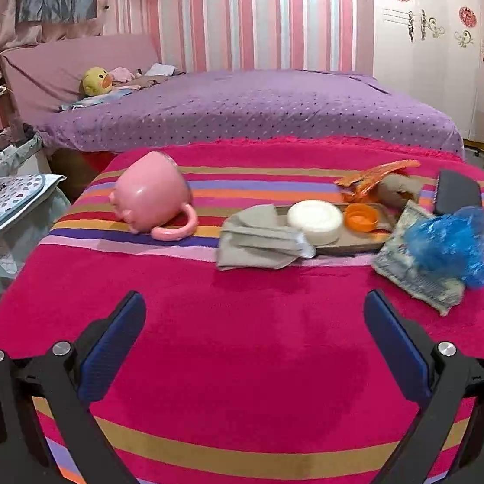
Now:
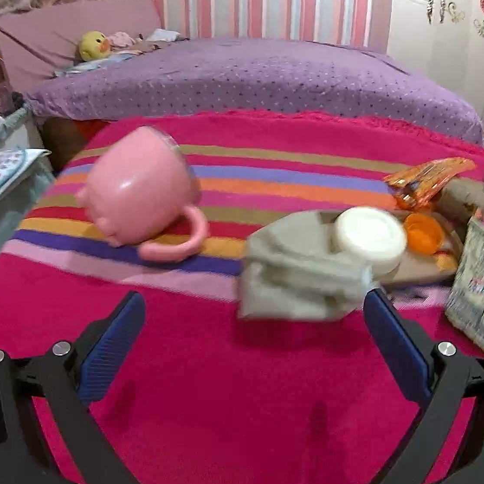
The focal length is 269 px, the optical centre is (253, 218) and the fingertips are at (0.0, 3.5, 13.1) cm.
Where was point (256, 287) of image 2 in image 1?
[228, 248]
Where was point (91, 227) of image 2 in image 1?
[114, 223]
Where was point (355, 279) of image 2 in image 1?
[293, 241]
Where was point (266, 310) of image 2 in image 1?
[234, 261]
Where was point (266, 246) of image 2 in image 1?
[235, 224]
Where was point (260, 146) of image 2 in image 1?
[238, 165]
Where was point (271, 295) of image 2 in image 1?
[238, 252]
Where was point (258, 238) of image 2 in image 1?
[230, 220]
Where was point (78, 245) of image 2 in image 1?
[104, 235]
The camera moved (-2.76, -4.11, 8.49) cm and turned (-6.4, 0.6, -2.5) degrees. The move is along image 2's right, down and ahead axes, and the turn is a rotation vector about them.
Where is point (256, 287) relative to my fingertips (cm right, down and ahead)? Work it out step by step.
Same point in image 1: (228, 248)
Lens distortion: small
With the camera's turn undone = (228, 248) rotated by (6.4, -0.6, 2.5) degrees = (225, 217)
Disparity in y = 217 - 287 = -70 px
Pixels from centre = 217 - 218 = -1 px
Depth = (focal length · move down - pixels from centre · move ahead) / disparity = (269 · (-4.11) - (-1) · 8.49) / (-70) = (-1105.59 - (-8.49)) / (-70) = -1097.1 / (-70) = 15.7 cm
Right of the camera = (x - centre x) · depth / focal length = (256 - 253) · 15.7 / 269 = 0.2 cm
Down from the camera = (y - centre y) · depth / focal length = (287 - 218) · 15.7 / 269 = 4.0 cm
From the fingertips = (right, down, depth) - fingertips = (0.2, 4.0, 15.7) - (0.0, 3.5, 13.1) = (0.2, 0.5, 2.6) cm
Between the fingers? no
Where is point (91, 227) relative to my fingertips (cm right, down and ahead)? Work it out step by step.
Same point in image 1: (114, 223)
Lens distortion: too large to triangulate
Depth by eye ≈ 20.2 cm
Right of the camera ≈ -14.0 cm
Down from the camera ≈ 0.8 cm
From the fingertips = (right, down, depth) - fingertips = (-14.0, 0.8, 20.2) - (0.0, 3.5, 13.1) = (-14.0, -2.7, 7.1) cm
Between the fingers? no
